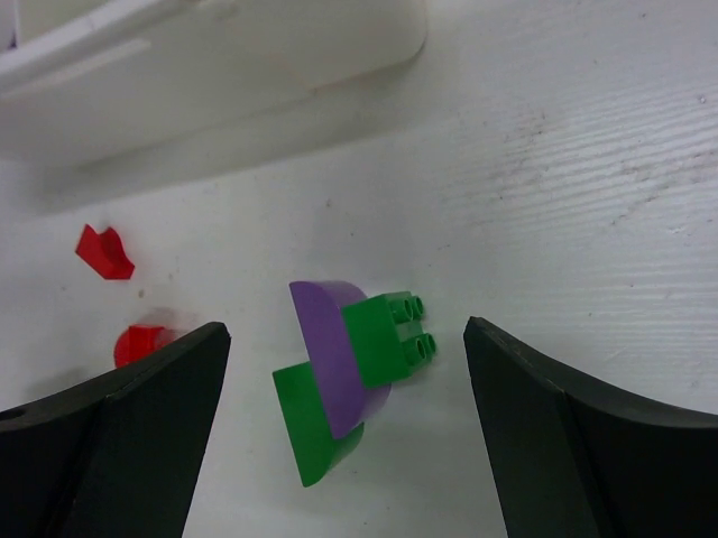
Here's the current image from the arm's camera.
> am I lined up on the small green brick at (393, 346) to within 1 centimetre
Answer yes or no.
no
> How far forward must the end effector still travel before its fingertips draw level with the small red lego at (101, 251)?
8.7 centimetres ahead.
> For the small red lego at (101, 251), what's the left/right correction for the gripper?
14.0 centimetres to the left or so.
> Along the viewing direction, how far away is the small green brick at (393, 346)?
16.0 centimetres.
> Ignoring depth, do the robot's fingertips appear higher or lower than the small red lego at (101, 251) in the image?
In the image, the robot's fingertips appear lower than the small red lego at (101, 251).
